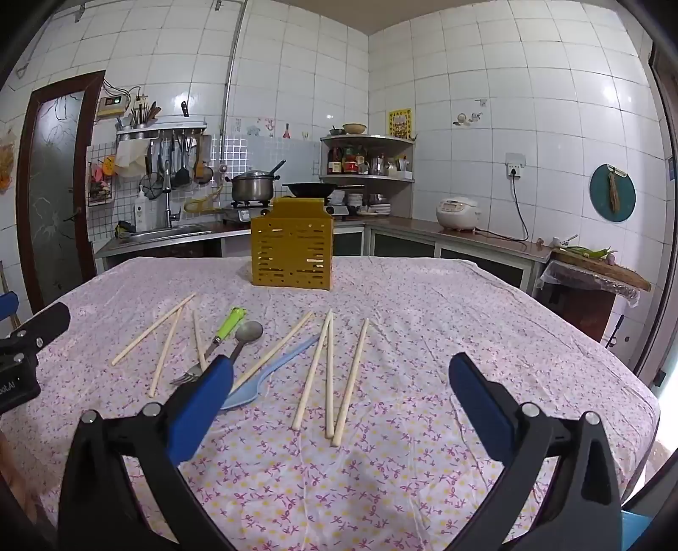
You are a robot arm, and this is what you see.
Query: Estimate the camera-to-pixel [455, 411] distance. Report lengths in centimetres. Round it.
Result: It's 20 cm away.
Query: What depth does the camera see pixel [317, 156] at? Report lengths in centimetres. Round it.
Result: Somewhere near 194 cm.
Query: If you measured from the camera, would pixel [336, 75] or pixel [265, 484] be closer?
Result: Pixel [265, 484], it seems.
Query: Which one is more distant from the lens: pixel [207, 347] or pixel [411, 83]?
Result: I'd go with pixel [411, 83].
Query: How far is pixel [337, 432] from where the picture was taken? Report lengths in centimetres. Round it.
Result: 18 cm.
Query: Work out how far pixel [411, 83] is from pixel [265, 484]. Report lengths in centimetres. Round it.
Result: The distance is about 245 cm.
